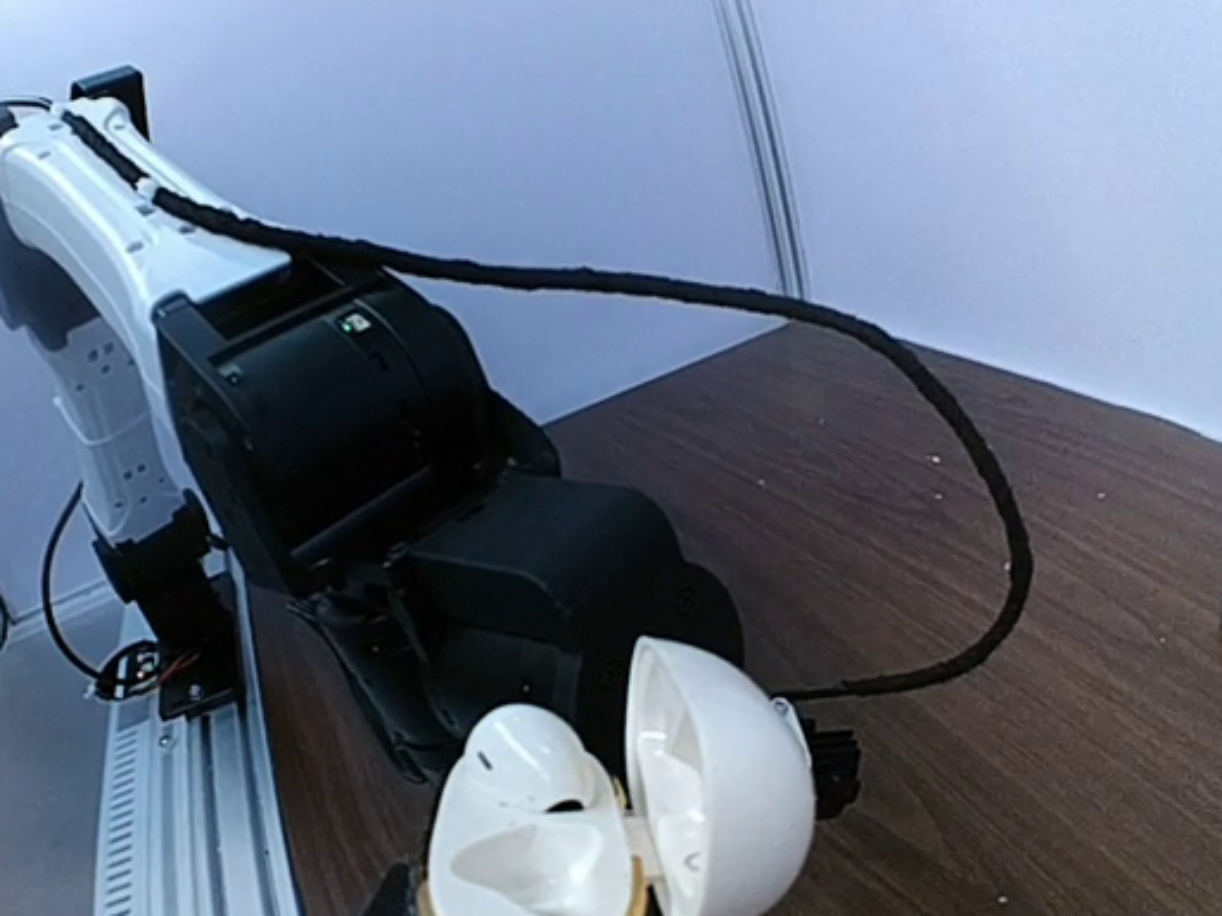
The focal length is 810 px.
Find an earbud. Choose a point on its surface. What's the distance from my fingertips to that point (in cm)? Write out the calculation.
Where the fingertips would meet: at (522, 897), depth ≈ 9.2 cm
Earbud: at (527, 758), depth ≈ 9.2 cm
Ahead = object depth - fingertip depth = 9.2 - 9.2 = 0.0 cm
Right of the fingertips ≈ 0.1 cm
Down from the fingertips ≈ -2.0 cm
Straight-line distance = √(ahead² + right² + down²) = √(0.0² + 0.1² + (-2.0)²) = 2.0 cm
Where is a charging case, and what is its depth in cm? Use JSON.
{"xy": [537, 888], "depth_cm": 7.3}
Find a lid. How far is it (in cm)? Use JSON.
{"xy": [717, 755], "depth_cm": 7.1}
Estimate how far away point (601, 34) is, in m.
0.789
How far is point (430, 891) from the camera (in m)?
0.070
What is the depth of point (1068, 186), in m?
0.538
